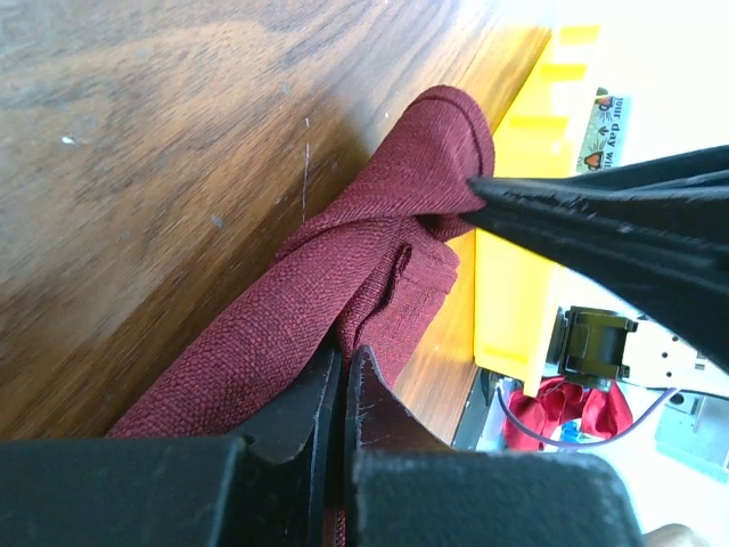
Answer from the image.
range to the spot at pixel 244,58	100 mm
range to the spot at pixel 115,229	80 mm
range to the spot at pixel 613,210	96 mm
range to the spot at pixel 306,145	127 mm
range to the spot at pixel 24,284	68 mm
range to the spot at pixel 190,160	92 mm
